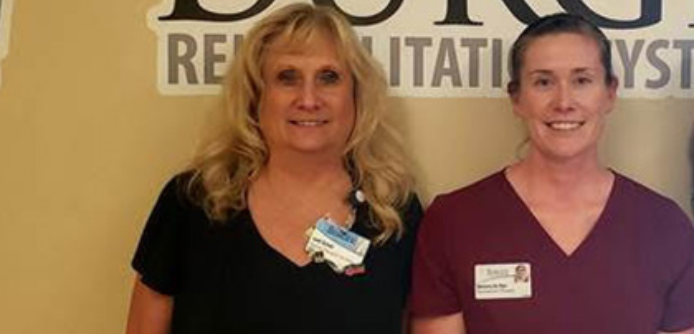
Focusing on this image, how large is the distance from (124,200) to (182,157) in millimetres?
145

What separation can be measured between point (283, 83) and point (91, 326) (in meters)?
0.68

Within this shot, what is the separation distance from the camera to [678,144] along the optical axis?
1.84 m

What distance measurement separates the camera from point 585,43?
5.04ft

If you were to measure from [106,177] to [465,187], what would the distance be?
73 centimetres

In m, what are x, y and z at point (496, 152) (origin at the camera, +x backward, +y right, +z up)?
(-1.86, 0.31, 0.03)

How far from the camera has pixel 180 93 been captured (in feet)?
6.13

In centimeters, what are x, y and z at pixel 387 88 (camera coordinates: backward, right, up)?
(-182, 8, 16)

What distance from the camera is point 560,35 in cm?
154

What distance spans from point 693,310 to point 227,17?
3.41 feet

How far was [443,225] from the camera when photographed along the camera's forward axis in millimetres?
1596

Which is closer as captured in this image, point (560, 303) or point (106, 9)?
point (560, 303)

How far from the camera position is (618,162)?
6.07ft

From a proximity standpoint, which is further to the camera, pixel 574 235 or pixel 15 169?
pixel 15 169

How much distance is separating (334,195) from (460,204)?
0.78 ft

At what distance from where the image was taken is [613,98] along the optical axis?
5.24ft

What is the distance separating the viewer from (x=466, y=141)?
6.10 ft

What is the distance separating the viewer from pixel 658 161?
72.6 inches

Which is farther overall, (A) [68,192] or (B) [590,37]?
(A) [68,192]

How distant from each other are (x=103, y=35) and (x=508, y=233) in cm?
90

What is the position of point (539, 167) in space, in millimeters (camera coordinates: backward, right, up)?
(-1592, 340, -2)
